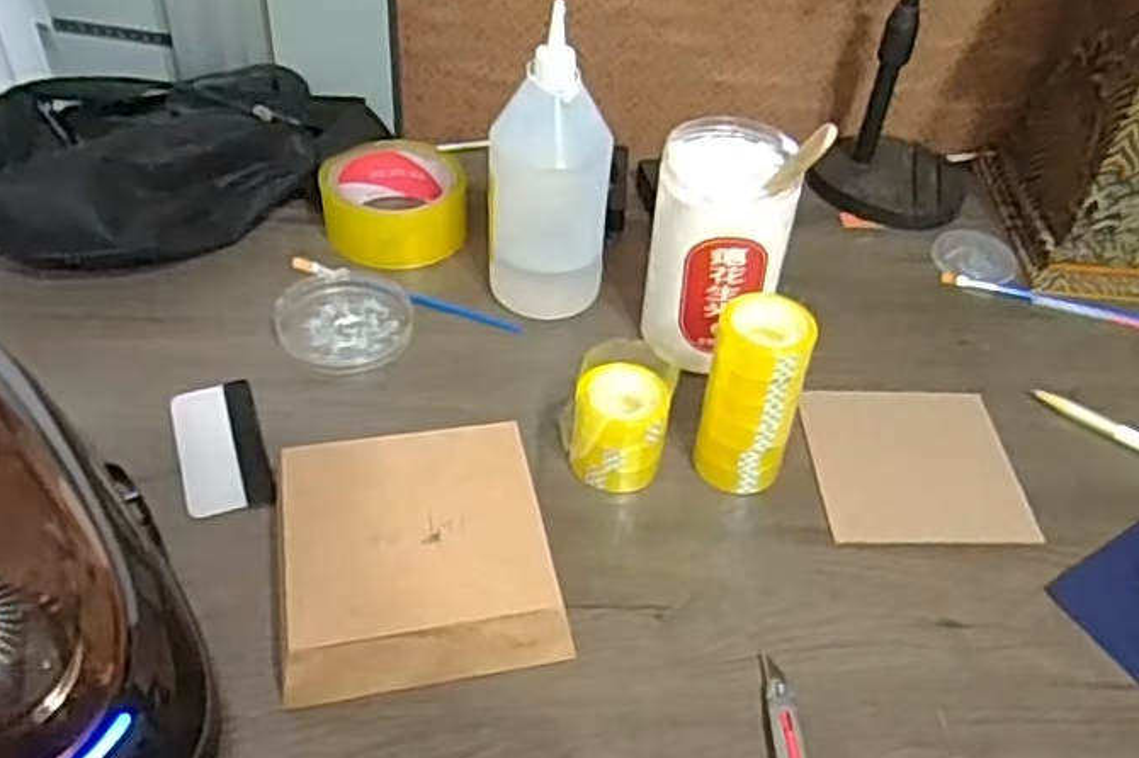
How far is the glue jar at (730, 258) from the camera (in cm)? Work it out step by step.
Edges: (738, 117), (704, 374)
True size ≈ 16.2 cm
Size in the image = √((738 − 704)² + (374 − 117)²) = 259 px
Focal length ≈ 1010 px
Depth = focal length × true size / size in the image = 1010 × 16.2 / 259 = 63.2 cm
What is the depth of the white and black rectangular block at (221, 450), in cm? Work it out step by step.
Edges: (206, 387), (234, 512)
True size ≈ 7.3 cm
Size in the image = √((234 − 206)² + (512 − 387)²) = 128 px
Depth = focal length × true size / size in the image = 1010 × 7.3 / 128 = 57.6 cm
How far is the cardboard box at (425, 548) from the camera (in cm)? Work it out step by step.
Edges: (275, 587), (548, 539)
True size ≈ 14.1 cm
Size in the image = √((548 − 275)² + (587 − 539)²) = 277 px
Depth = focal length × true size / size in the image = 1010 × 14.1 / 277 = 51.4 cm
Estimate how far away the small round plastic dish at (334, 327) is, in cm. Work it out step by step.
Edges: (272, 321), (413, 321)
True size ≈ 9.1 cm
Size in the image = 413 − 272 = 141 px
Depth = focal length × true size / size in the image = 1010 × 9.1 / 141 = 65.2 cm
